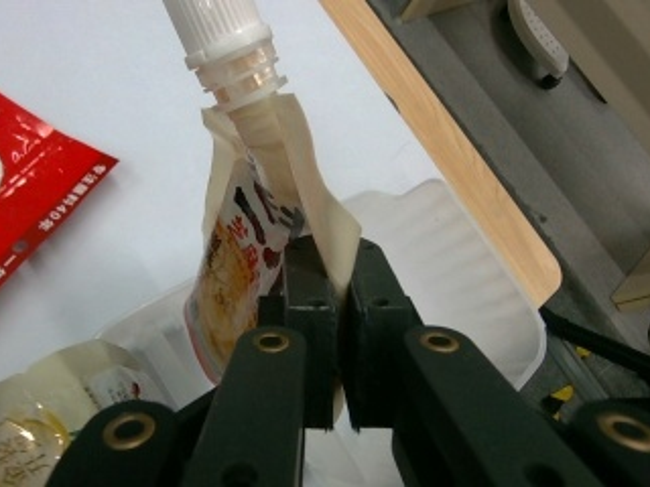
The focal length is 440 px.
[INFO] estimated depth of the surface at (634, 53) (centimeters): 112.7
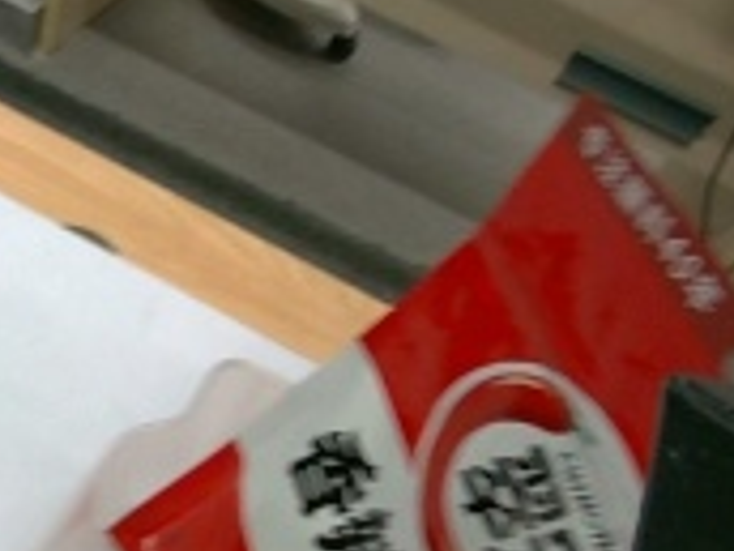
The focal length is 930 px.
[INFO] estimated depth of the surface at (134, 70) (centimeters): 164.9
